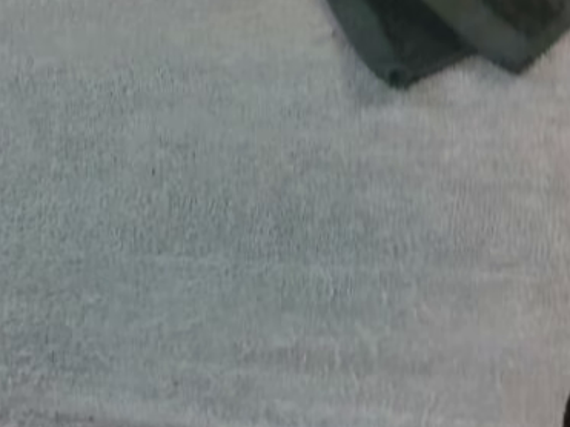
Q: From the camera, how far is the spot at pixel (x=254, y=185)?
A: Depth: 0.450 meters.
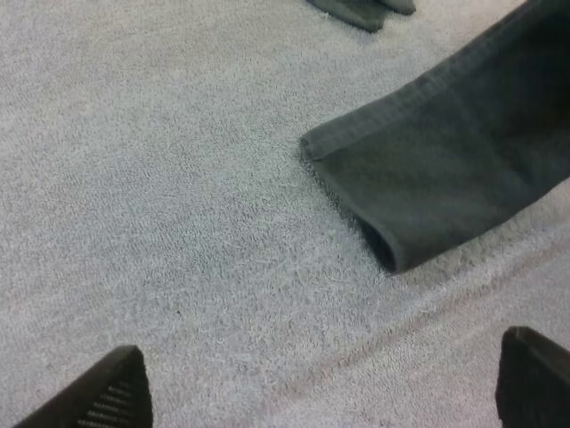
Q: From the camera, how far is the spot at pixel (x=334, y=144)?
A: Depth: 0.428 meters.
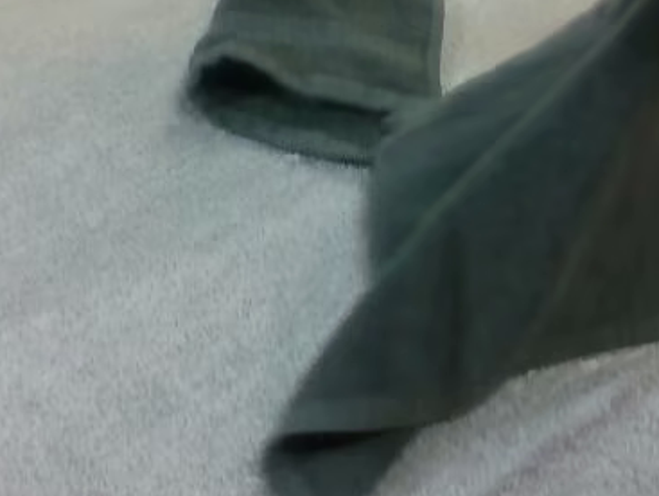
Q: From the camera, how far is the crumpled towel seen at (x=325, y=2)?
A: Depth: 0.648 meters.
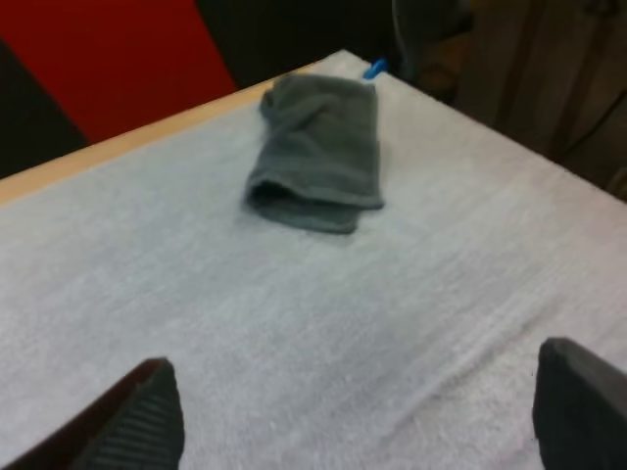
Q: From the camera, how far is the towel seen at (x=319, y=157)?
A: Depth: 0.664 meters.
